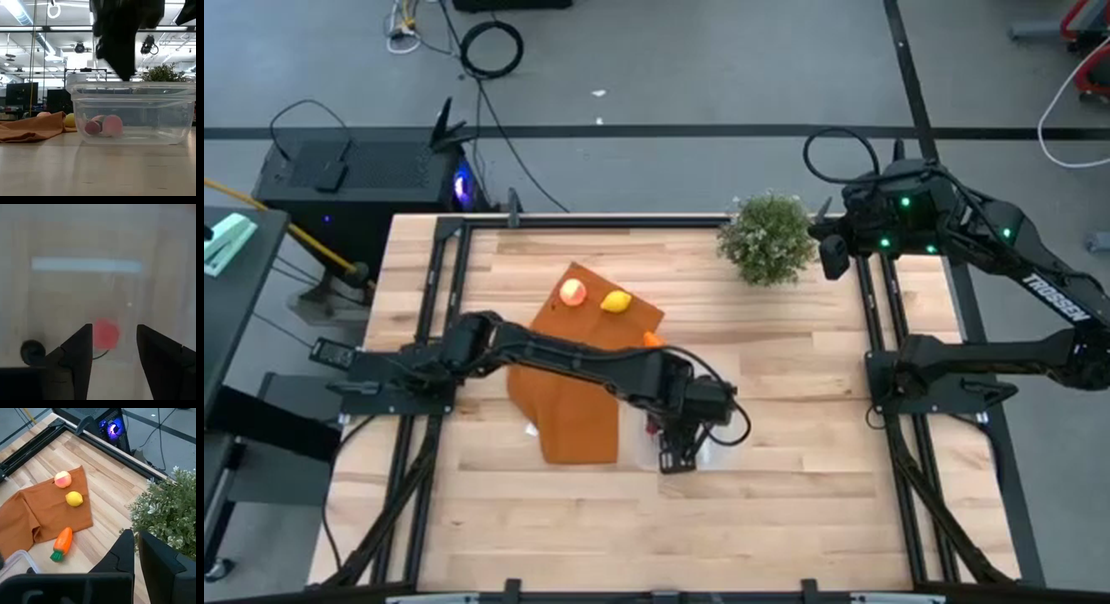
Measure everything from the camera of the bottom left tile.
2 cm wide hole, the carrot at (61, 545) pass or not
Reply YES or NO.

NO.

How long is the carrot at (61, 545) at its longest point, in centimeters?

The object referred to as the carrot at (61, 545) is roughly 9.3 cm long.

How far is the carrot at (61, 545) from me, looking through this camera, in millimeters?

The carrot at (61, 545) appears at a camera distance of 445 mm.

